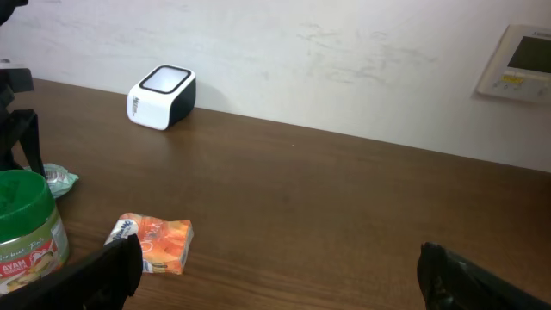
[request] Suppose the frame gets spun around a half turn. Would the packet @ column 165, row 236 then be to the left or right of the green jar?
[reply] left
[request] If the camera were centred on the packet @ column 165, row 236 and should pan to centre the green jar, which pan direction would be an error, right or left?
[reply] right
